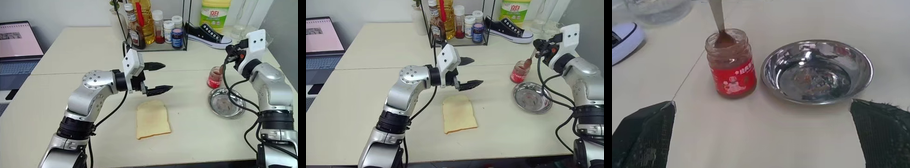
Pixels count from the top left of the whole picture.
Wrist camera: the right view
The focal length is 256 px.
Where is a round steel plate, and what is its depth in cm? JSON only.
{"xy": [820, 70], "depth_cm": 35.5}
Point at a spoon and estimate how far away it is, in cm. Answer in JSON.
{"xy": [718, 19], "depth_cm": 30.2}
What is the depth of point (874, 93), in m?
0.310
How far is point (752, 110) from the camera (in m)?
0.324
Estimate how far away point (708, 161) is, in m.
0.274
